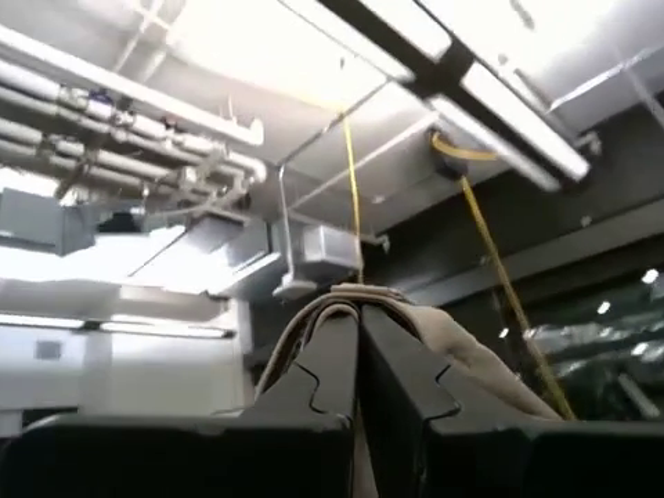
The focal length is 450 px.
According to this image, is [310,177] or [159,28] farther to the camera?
[310,177]

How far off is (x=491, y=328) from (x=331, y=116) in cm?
206.1

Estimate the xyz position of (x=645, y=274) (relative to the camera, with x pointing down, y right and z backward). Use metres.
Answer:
(0.177, 2.149, -3.199)

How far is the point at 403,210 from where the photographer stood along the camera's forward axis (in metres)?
4.101

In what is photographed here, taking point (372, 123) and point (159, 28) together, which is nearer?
point (159, 28)

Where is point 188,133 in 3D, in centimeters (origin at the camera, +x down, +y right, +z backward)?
(-65.4, -81.4, -248.8)

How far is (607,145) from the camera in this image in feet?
10.911

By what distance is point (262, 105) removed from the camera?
2.609 m

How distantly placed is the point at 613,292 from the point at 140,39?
339.8 cm

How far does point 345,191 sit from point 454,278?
118.1cm

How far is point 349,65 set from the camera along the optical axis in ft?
7.976

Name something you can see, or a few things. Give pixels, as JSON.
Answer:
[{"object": "beige cloth", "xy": [437, 339]}]

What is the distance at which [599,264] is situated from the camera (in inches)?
129.96

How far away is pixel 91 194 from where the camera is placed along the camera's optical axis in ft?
9.064

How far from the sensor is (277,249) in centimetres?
367.6

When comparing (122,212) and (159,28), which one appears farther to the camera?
(122,212)

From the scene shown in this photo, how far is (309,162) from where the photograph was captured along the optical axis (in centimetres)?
324.6

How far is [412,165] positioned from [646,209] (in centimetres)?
158.3
